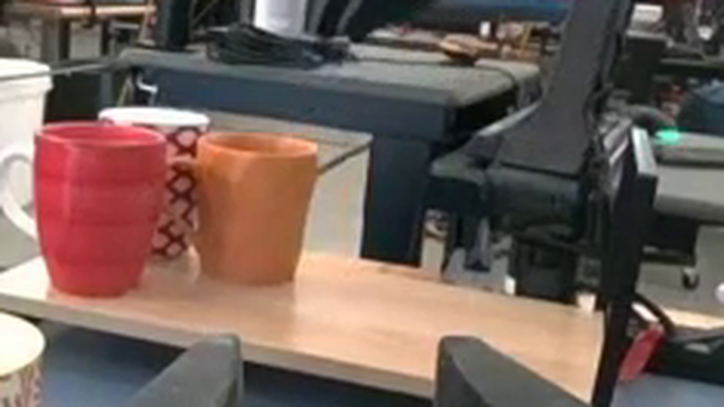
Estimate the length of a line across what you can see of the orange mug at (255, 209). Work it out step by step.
Physical size ≈ 7.5 cm
Endpoints: (198, 209), (306, 209)
Size in the image = 306 − 198 = 108 px
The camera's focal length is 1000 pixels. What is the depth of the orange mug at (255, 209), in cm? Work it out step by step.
Distance = focal length × physical size ÷ size in the image = 1000 × 7.5 ÷ 108 = 69.4 cm
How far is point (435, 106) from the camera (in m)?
1.172
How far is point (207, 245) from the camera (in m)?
0.713
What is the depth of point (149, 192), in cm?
65.4
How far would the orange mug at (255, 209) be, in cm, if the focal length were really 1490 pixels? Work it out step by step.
Distance = focal length × physical size ÷ size in the image = 1490 × 7.5 ÷ 108 = 103.5 cm
